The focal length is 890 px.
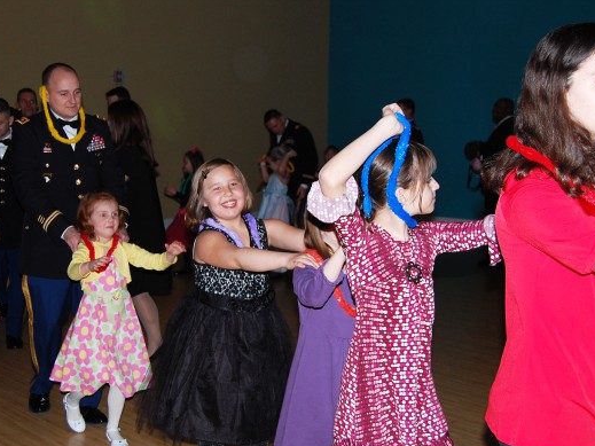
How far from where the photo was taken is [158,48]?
492 inches

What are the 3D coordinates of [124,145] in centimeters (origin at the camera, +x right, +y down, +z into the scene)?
(-103, -47, 530)

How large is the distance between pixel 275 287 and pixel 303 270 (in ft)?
18.2

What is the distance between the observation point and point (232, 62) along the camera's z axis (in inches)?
527

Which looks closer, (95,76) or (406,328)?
(406,328)

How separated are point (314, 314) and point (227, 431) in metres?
0.63

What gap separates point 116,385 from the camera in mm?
4123

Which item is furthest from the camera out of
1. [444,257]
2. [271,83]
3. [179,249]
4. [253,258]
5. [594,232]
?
[271,83]

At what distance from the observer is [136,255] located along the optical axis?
428 centimetres

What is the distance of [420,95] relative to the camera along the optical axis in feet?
44.2

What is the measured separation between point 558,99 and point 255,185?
12.1 metres

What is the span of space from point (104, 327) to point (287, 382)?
1.12m

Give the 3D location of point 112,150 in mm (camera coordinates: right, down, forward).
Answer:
(-971, -380, 4663)

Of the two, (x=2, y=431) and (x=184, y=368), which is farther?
(x=2, y=431)

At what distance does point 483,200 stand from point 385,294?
1040cm

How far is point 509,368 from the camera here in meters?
1.96

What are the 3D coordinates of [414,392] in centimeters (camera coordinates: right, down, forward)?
(33, 48, 254)

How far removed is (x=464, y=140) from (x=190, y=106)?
4.00 metres

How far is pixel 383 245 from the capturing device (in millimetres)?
2565

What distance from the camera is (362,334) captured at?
261 cm

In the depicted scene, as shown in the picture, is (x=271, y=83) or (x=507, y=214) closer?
(x=507, y=214)

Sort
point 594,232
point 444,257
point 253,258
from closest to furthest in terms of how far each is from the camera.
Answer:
point 594,232
point 253,258
point 444,257

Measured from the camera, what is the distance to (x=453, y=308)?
7.41m
